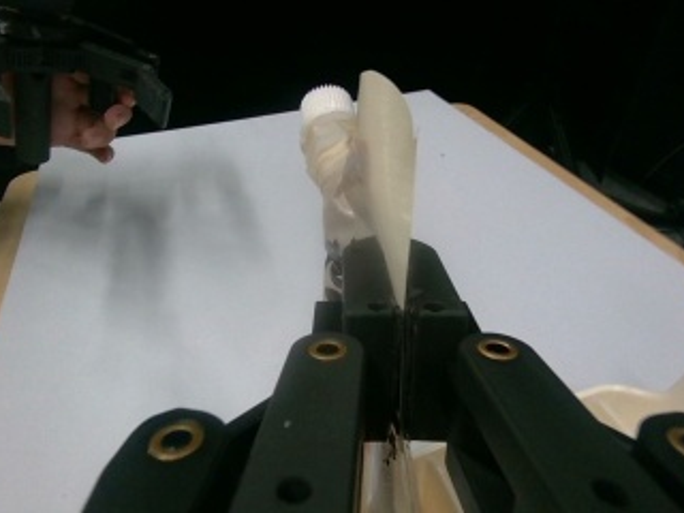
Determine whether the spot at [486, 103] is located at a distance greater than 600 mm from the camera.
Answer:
Yep.
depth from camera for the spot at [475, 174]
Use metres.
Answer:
0.476 m.
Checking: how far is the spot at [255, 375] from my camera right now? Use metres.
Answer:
0.289 m.
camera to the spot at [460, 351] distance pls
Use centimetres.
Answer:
7.3 cm.
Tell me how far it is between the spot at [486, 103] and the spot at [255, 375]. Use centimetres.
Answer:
138.7 cm.
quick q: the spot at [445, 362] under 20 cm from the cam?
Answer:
Yep.
